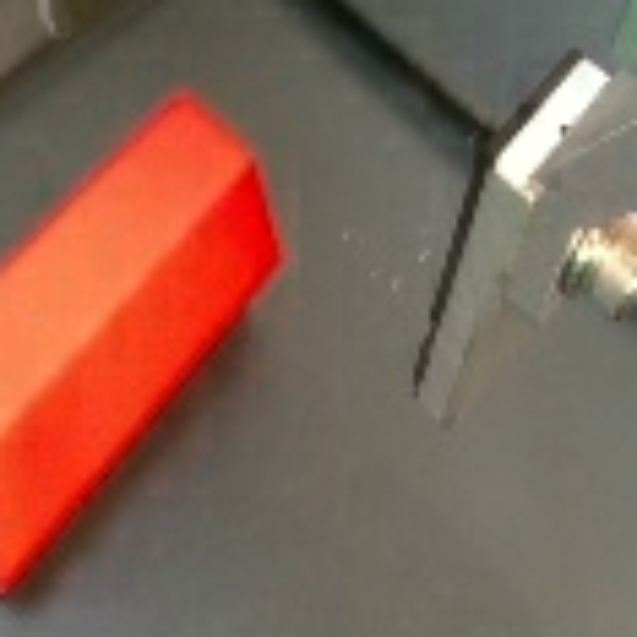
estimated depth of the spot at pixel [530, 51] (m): 0.285
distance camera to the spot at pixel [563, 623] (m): 0.227
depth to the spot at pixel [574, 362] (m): 0.264
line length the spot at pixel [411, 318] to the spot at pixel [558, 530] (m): 0.061
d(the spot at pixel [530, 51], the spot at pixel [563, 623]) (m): 0.136
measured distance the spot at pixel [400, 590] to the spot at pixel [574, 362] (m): 0.080
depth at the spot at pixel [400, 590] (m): 0.224
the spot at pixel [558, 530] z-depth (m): 0.239
